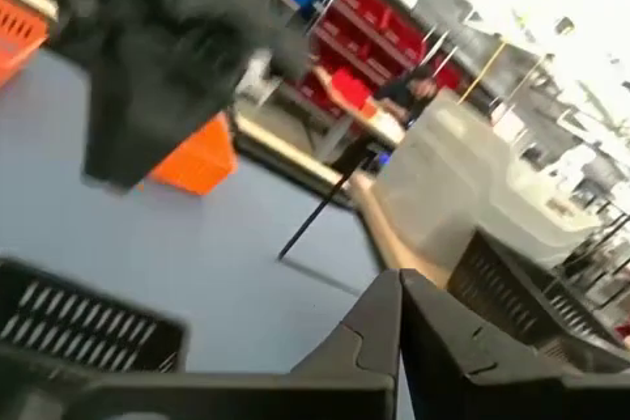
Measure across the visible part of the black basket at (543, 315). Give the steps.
Real size ≈ 15.6 cm
Opposite edges: (460, 260), (627, 367)
Size in the image = √((627 − 460)² + (367 − 260)²) = 198 px
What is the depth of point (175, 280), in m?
0.372
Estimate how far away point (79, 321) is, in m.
0.250
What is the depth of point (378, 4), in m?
3.669
